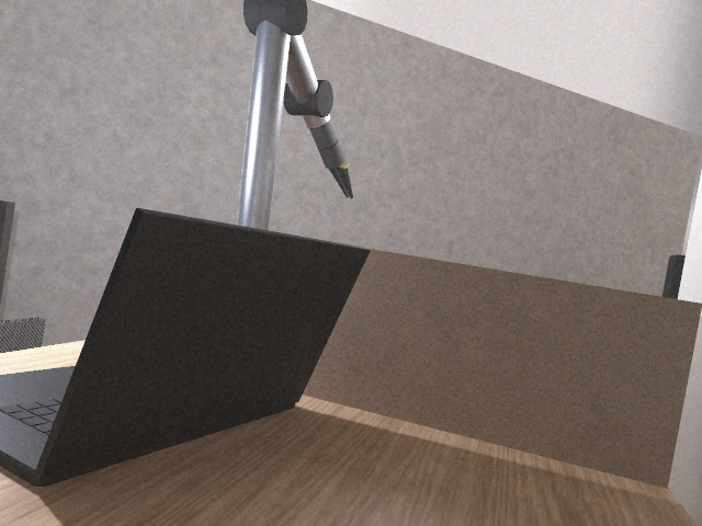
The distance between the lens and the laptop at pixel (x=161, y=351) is 45.5 cm.
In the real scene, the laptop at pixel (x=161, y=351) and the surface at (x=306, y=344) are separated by 23.6 cm, point to point.
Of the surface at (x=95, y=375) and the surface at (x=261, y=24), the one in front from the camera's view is the surface at (x=95, y=375).
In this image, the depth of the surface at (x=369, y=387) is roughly 76.4 cm.
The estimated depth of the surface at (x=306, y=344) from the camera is 66.6 cm.
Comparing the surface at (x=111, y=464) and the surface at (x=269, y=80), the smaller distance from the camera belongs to the surface at (x=111, y=464).
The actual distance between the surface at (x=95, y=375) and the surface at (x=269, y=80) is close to 86.2 cm.
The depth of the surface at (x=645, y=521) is 55.7 cm.
